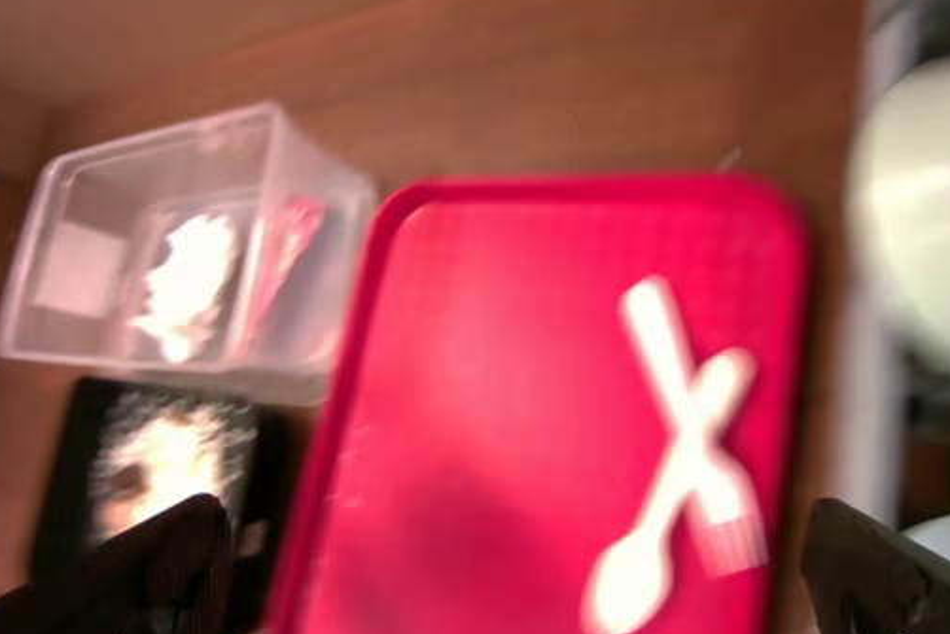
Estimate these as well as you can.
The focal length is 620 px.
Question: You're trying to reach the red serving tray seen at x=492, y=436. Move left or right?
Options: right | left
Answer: left

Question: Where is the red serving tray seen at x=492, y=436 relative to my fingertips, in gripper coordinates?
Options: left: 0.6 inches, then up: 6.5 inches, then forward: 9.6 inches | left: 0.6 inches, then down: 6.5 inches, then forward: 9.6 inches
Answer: left: 0.6 inches, then down: 6.5 inches, then forward: 9.6 inches

